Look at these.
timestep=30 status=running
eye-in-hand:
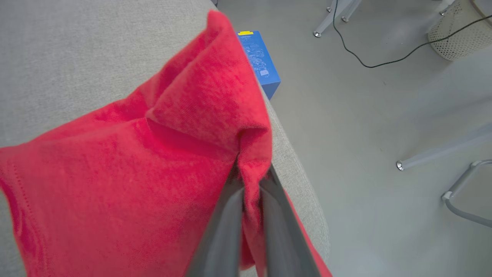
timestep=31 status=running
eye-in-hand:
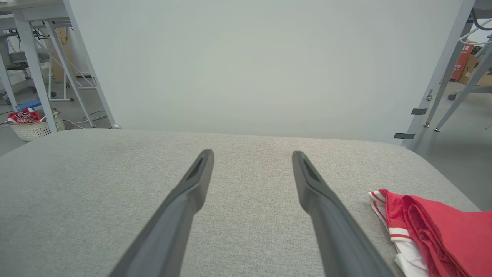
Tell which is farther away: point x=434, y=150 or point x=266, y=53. Point x=434, y=150.
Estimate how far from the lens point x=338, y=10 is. 0.484m.
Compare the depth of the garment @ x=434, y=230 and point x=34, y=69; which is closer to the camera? The garment @ x=434, y=230.
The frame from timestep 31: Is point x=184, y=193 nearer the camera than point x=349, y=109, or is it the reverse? Point x=184, y=193.
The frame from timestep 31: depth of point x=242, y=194 0.315m.
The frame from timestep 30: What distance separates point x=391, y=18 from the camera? 1.146m.
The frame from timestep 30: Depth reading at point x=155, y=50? 0.239m.
